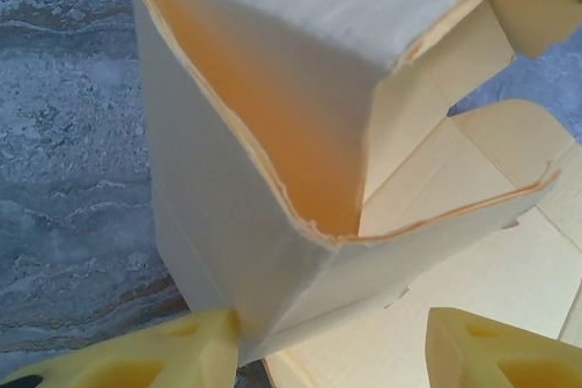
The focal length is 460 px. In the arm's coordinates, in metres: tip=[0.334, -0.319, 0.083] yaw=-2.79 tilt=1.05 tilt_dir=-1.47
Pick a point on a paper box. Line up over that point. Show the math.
Paper box: pixel (312, 37)
Going straight down, the gripper lands at: (247, 372)
Offset right in the image ≈ -0.028 m, ignoring height (the point only appears right of the landing spot because of the viewpoint)
Offset up in the image ≈ 0.017 m
Image right, in the arm's axes = (cos(yaw), sin(yaw)) = (cos(-2.79), sin(-2.79)) = (-0.939, -0.344)
Image up, in the arm's axes = (-sin(yaw), cos(yaw)) = (0.344, -0.939)
Move = offset right × image right + offset up × image up = -0.028 × (-0.939, -0.344) + 0.017 × (0.344, -0.939) = (0.032, -0.006) m
Goal = tip + move = (0.334, -0.319) + (0.032, -0.006) = (0.366, -0.325) m
Distance to move = √(0.032² + (-0.006)²) = 0.033 m
Lined up before moving (within 0.02 m)? 0.033 ≥ 0.02, so no
